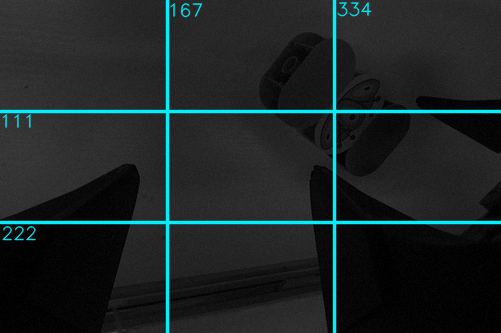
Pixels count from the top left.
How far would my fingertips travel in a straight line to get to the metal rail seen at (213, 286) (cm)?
19.0 centimeters.
